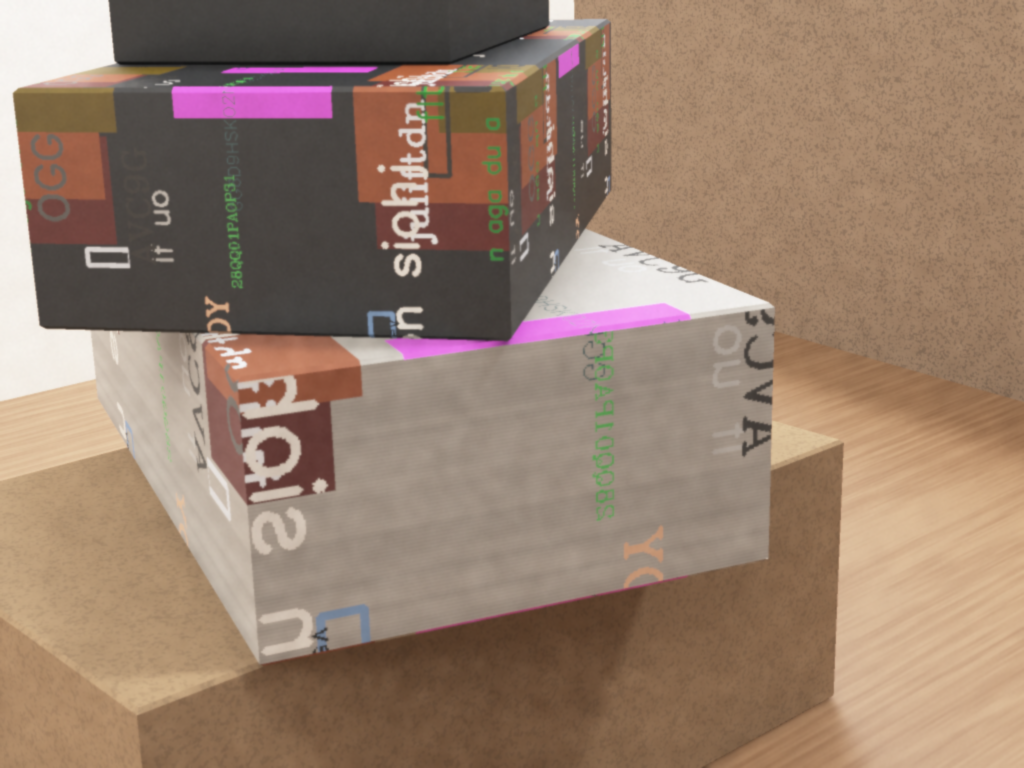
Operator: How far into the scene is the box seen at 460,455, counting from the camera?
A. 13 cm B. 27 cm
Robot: B.
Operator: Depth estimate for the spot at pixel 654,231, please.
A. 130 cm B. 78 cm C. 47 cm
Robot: B.
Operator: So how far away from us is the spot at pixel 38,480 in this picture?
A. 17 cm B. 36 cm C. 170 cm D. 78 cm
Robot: B.
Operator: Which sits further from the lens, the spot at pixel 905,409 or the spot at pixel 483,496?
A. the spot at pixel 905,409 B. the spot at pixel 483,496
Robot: A.
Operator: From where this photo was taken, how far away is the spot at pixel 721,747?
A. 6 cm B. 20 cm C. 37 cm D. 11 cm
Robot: C.
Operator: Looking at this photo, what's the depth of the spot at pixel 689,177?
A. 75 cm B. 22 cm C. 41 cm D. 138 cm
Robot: A.
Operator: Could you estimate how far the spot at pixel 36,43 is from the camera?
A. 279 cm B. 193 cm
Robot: A.
